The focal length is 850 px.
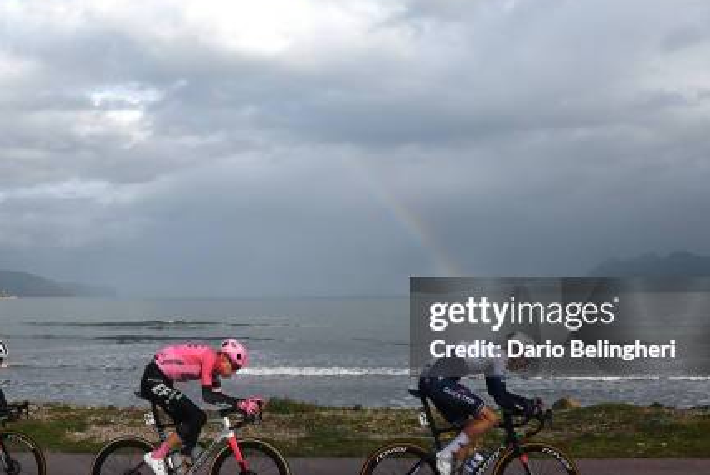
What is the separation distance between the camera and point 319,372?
46991mm

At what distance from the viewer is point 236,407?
8.22 meters

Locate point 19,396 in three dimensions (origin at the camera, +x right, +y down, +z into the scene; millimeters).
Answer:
(-13411, 6332, 33511)

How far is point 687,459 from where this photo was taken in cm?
1226

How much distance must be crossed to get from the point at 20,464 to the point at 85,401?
80.2 ft

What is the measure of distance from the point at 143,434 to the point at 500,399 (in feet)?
33.3

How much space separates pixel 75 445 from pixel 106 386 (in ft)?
87.7

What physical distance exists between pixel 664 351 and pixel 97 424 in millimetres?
62531

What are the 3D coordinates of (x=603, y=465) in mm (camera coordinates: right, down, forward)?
(3347, 3084, 11729)

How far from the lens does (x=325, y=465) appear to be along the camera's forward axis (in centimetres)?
1176

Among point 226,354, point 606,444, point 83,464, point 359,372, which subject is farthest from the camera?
point 359,372

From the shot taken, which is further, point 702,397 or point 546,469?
point 702,397

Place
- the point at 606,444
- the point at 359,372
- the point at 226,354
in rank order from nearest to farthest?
the point at 226,354 → the point at 606,444 → the point at 359,372

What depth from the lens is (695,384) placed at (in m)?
40.6

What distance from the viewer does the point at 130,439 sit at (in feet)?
28.4

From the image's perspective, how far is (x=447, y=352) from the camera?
8606 mm

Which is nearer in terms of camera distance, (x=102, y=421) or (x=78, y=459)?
(x=78, y=459)

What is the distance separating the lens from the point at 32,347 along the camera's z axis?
6882cm

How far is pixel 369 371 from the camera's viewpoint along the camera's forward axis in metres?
48.1

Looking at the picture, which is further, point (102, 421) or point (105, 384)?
point (105, 384)

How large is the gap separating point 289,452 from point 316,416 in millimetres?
6060

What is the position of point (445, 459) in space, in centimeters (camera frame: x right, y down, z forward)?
(88, 216, 837)

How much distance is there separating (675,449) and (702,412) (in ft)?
27.7
